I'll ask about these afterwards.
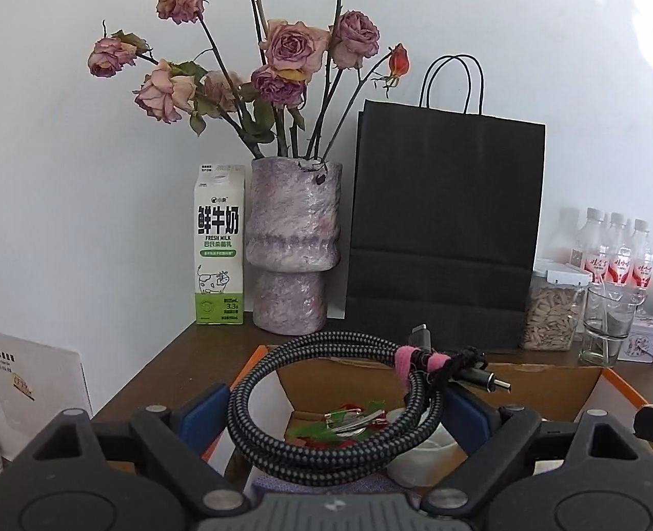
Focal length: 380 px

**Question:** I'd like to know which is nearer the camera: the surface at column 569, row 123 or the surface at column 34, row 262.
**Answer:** surface at column 569, row 123

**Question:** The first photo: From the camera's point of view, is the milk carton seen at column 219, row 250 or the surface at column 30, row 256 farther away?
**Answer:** surface at column 30, row 256

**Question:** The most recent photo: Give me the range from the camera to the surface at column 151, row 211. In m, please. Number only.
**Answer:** 0.624

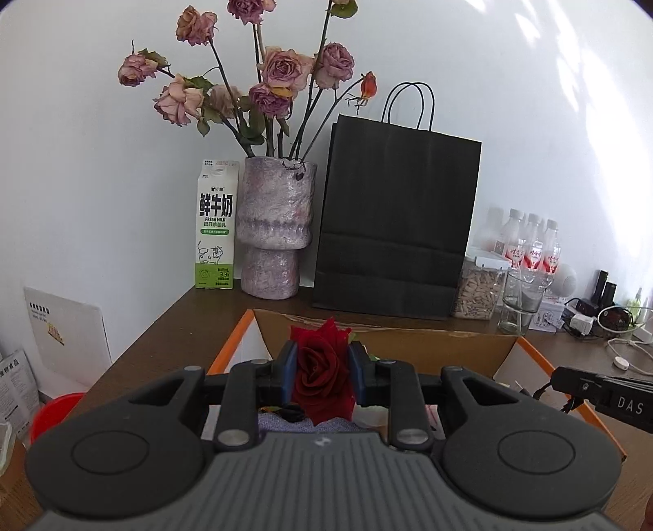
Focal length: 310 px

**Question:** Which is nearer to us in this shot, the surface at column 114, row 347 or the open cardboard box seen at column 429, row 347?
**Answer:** open cardboard box seen at column 429, row 347

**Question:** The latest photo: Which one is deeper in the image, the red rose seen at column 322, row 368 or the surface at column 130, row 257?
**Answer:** surface at column 130, row 257

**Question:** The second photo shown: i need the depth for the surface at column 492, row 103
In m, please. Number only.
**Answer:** 0.512

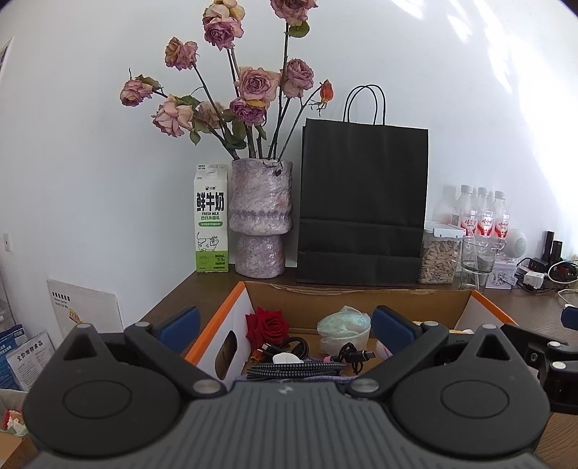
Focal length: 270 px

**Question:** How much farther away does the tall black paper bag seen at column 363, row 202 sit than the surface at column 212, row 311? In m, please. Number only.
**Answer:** 0.097

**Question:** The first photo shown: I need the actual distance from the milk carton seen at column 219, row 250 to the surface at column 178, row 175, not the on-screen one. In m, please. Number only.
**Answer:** 0.184

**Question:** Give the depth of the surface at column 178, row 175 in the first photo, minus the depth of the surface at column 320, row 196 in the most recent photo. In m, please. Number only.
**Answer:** 0.097

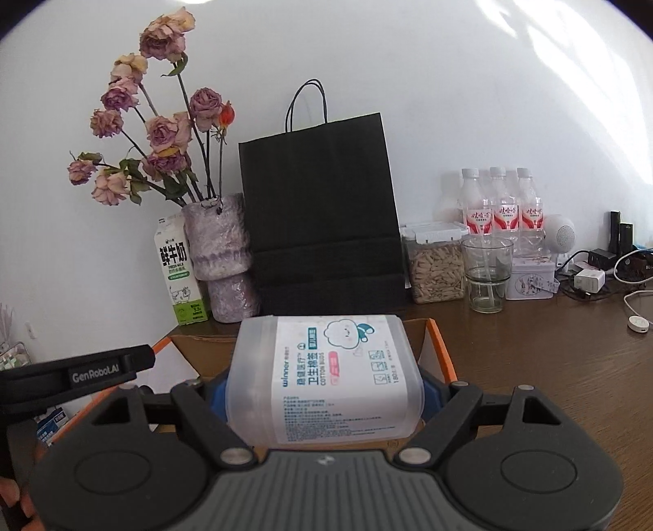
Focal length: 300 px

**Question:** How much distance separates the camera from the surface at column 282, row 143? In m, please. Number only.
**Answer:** 0.464

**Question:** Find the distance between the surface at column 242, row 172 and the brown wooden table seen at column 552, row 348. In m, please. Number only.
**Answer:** 0.545

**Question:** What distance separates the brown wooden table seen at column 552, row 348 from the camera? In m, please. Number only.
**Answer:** 0.307

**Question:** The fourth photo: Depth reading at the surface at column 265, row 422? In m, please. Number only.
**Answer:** 0.101

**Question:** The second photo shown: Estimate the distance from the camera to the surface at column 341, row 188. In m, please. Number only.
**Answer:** 0.478

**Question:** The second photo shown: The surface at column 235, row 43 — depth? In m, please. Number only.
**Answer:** 0.484

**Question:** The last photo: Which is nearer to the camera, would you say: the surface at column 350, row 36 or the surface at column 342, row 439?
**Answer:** surface at column 342, row 439

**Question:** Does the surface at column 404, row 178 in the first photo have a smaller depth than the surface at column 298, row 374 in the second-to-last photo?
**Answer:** no

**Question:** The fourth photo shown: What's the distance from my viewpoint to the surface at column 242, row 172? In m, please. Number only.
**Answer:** 0.481

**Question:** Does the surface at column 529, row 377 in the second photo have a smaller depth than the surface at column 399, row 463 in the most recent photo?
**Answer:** no

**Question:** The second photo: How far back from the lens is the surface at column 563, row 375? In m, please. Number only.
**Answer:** 0.165

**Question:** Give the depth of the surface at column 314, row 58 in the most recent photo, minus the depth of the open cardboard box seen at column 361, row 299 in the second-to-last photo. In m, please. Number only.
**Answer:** 0.141

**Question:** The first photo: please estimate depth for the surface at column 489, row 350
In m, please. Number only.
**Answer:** 0.499

